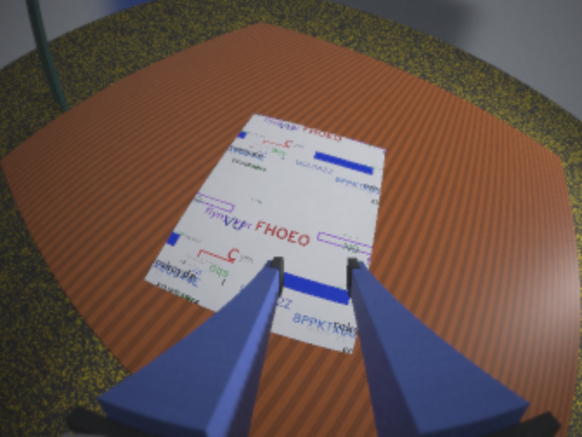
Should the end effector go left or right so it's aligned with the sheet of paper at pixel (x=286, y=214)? left
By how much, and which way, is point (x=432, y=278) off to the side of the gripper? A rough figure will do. 13 centimeters to the right
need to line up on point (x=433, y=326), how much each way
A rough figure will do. 12 centimeters to the right and 11 centimeters down
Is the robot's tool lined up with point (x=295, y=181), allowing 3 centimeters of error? no
